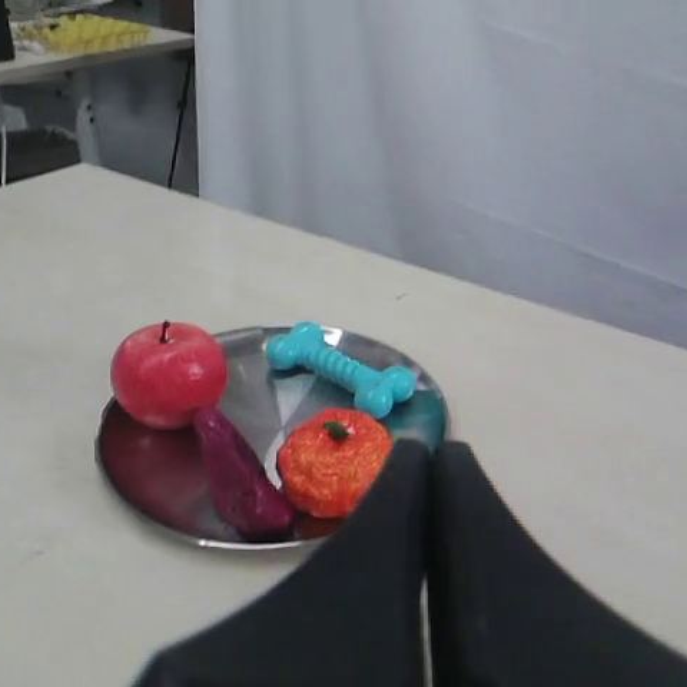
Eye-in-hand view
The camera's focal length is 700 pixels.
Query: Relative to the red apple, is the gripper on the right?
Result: Yes.
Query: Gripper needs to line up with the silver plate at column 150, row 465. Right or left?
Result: Left.
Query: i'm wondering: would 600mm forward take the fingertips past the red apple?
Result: Yes.
